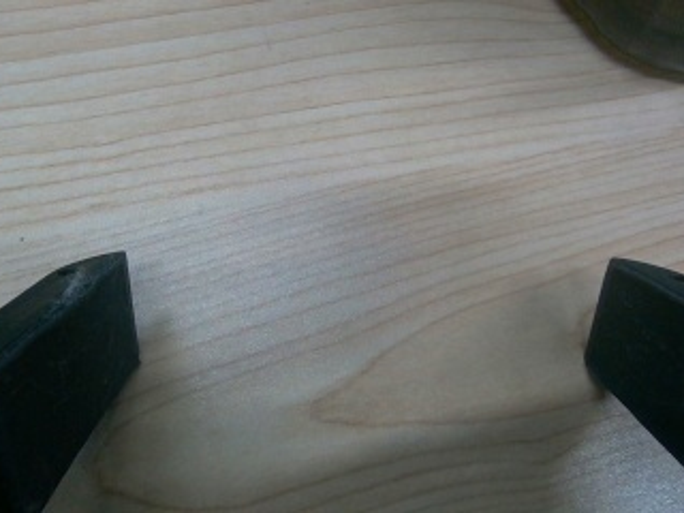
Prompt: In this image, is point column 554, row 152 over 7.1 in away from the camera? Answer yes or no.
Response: No

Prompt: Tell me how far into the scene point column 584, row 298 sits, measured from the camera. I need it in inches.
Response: 4 in

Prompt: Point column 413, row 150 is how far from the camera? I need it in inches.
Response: 5 in

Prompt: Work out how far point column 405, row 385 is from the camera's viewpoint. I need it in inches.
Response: 4 in

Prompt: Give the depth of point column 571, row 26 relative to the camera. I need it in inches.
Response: 6 in

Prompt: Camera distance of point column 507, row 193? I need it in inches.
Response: 5 in

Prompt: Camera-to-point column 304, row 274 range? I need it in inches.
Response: 4 in

